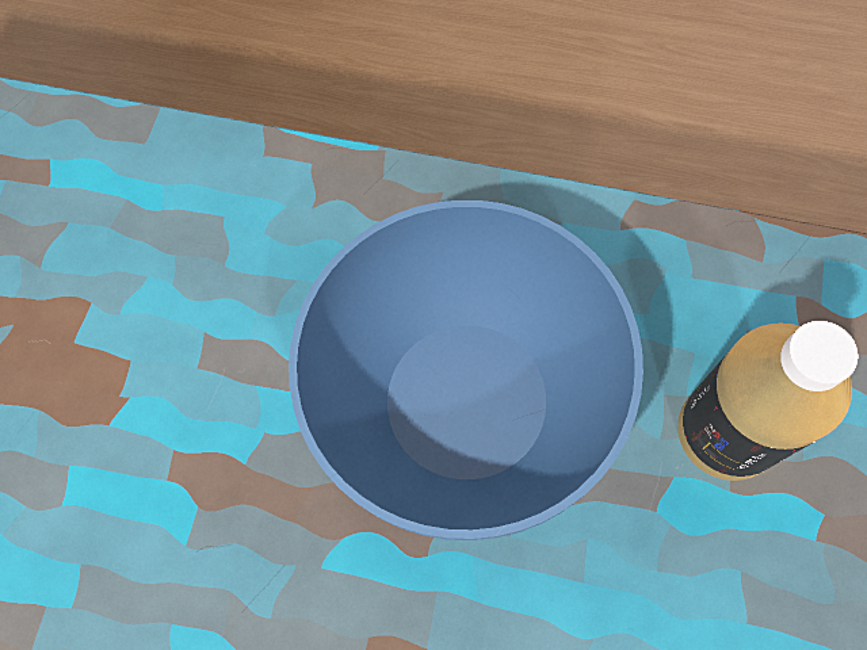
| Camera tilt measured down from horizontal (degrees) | 70° |
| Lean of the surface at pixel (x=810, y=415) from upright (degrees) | 30° |
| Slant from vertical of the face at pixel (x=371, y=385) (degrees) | 42° |
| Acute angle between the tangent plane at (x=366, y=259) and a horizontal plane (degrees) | 81° |
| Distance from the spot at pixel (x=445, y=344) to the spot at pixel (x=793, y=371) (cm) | 23.3 cm |
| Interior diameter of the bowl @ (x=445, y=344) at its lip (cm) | 18.3 cm |
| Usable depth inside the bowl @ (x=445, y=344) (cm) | 9.0 cm |
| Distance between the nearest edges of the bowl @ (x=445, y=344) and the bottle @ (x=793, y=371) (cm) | 3.8 cm |
